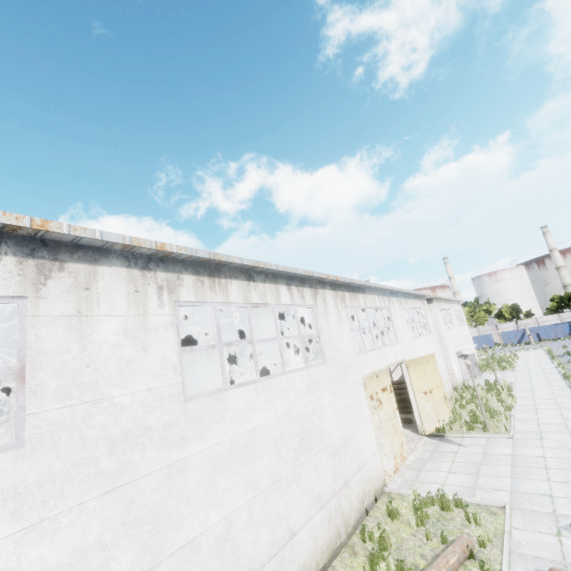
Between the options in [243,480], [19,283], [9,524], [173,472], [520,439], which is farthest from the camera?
[520,439]

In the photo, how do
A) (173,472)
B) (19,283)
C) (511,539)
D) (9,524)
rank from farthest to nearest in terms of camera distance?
(511,539), (173,472), (19,283), (9,524)

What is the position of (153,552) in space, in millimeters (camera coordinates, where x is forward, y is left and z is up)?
(4717, 2125, -4310)

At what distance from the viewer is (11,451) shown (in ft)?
12.5

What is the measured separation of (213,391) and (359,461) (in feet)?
21.6

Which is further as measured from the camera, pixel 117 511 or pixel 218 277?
pixel 218 277

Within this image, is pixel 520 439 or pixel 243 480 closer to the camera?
pixel 243 480

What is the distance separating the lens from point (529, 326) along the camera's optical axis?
177ft

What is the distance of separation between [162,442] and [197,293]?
3.06 meters

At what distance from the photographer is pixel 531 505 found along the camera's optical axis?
858cm

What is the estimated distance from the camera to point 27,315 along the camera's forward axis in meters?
4.37

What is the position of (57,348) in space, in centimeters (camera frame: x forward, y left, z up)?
(449, 350, -97)

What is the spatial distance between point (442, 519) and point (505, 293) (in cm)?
9024

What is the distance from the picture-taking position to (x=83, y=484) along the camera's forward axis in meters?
4.28

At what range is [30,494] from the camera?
3839 millimetres

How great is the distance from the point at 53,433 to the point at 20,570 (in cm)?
151

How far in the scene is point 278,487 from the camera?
7.04 metres

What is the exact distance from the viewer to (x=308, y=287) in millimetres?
10677

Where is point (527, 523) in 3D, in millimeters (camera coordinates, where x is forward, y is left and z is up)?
(7876, -6462, -6379)

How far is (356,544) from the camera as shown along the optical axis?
27.0 ft

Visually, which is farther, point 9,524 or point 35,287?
point 35,287

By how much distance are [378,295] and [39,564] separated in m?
15.1

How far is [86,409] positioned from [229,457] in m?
3.07
